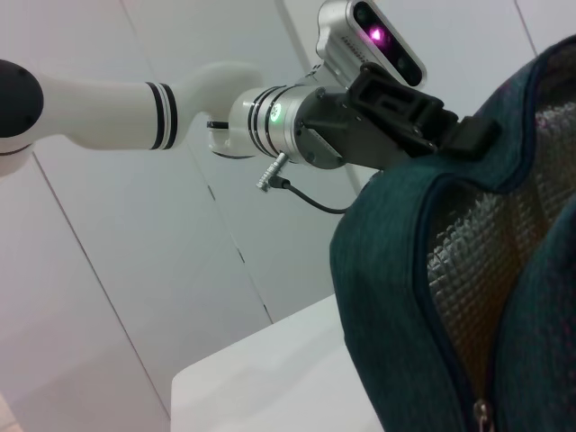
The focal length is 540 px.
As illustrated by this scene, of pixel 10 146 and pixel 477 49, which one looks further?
pixel 477 49

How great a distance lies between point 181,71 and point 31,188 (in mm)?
481

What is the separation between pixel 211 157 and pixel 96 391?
2.277 ft

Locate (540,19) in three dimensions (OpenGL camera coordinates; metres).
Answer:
(0.274, 0.223, -0.613)

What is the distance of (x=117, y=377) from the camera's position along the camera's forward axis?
4.831ft

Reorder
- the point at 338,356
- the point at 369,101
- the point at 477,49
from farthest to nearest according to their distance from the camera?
the point at 477,49 > the point at 338,356 > the point at 369,101

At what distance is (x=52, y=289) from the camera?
1418 mm

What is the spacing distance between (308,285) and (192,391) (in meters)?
0.94

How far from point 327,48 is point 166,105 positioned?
14.7 cm

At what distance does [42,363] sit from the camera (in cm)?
142.8

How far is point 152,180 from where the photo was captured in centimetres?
144.5

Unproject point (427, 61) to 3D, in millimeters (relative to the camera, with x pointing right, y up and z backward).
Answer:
(205, 242, -844)

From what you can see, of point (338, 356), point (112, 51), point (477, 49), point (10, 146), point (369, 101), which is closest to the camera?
point (369, 101)

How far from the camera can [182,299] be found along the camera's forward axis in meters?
1.49

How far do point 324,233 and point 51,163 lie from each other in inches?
28.88

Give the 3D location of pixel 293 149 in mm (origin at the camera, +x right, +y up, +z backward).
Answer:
(0, 54, -425)

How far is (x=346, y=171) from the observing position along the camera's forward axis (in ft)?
4.92

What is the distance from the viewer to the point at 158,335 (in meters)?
1.49

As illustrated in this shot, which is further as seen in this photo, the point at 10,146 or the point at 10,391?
the point at 10,391

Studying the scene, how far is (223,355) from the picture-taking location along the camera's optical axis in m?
0.70

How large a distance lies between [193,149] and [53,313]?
558 mm

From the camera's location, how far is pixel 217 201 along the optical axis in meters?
1.48

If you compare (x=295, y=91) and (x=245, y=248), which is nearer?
(x=295, y=91)
